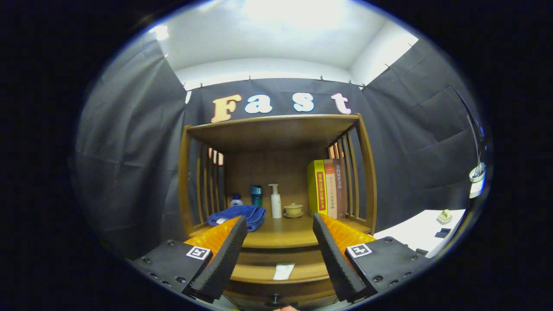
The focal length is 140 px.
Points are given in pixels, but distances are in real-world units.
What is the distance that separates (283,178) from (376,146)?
4.275ft

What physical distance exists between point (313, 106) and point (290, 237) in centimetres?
154.8

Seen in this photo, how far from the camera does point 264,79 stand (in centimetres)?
167.3

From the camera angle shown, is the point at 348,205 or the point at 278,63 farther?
the point at 278,63

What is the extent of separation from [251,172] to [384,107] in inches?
76.75

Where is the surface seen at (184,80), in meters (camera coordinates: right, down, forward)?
(-1.784, -1.709, 1.736)

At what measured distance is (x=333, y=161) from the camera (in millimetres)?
595

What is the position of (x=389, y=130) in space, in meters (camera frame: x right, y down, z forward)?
(1.362, -0.439, 1.355)

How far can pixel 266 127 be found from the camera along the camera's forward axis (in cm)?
48.3

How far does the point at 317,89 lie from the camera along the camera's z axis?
1.643m

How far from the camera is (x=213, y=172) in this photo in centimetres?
66.7

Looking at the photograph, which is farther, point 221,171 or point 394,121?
point 394,121

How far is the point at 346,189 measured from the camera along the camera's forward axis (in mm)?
557

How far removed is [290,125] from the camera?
0.474m

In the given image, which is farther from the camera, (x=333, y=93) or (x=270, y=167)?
(x=333, y=93)

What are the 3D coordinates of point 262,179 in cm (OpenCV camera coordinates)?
(-10.5, 11.8, 78.3)

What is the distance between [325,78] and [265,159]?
82.23 inches

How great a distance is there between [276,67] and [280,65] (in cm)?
12.3

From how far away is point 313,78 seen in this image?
175.0cm

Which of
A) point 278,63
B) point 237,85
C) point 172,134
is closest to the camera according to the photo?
point 172,134

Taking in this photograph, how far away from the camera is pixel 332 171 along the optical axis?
1.907ft

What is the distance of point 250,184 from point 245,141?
12.02 inches

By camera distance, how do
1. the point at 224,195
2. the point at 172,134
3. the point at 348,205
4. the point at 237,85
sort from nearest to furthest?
the point at 348,205, the point at 224,195, the point at 172,134, the point at 237,85
